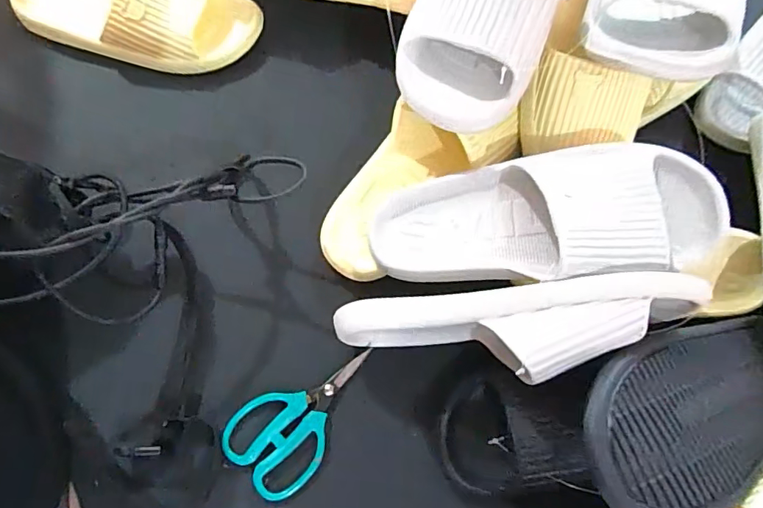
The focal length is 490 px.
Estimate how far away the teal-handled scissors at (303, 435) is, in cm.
43.9
